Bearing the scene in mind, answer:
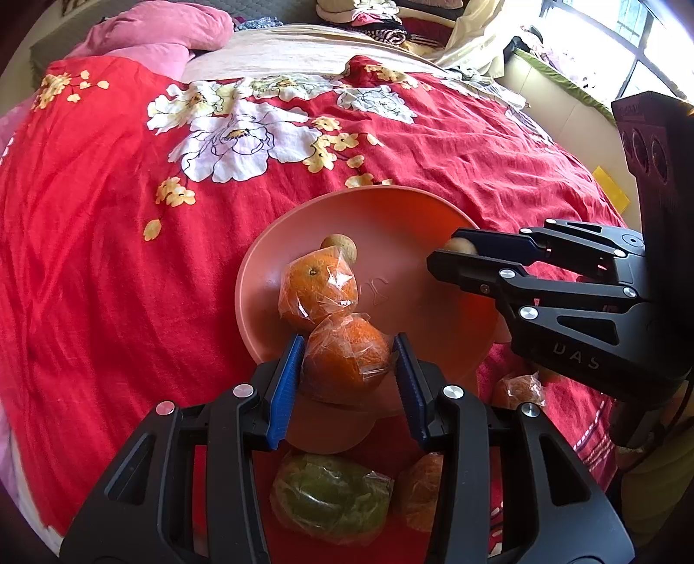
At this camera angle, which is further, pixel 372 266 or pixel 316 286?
pixel 372 266

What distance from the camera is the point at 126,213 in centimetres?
15.5

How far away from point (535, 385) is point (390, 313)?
10.1cm

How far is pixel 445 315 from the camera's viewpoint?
154 millimetres

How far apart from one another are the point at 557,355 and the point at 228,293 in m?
0.155

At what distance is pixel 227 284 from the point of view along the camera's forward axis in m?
0.142

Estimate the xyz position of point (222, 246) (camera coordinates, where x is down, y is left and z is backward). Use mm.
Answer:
(-19, 77, -153)

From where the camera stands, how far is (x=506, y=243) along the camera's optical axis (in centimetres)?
13.4

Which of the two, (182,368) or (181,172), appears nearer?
(182,368)

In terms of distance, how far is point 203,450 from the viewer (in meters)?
0.097

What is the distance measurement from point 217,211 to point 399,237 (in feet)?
0.416

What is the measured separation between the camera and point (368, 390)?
0.095 meters

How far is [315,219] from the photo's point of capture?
0.162 metres

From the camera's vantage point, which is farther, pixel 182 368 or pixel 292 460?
pixel 182 368

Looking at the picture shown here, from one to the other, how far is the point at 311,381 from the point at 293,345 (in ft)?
0.054

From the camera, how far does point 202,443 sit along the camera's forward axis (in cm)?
6.3

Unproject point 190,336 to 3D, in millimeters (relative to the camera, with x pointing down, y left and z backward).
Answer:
(31, 83, -121)

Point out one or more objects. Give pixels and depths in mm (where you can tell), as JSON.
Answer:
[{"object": "pink bowl", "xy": [391, 226], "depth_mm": 177}, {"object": "round brown fruit", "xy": [460, 246], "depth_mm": 142}, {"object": "wrapped green fruit", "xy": [330, 499], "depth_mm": 78}, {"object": "small brown fruit", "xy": [341, 245]}]
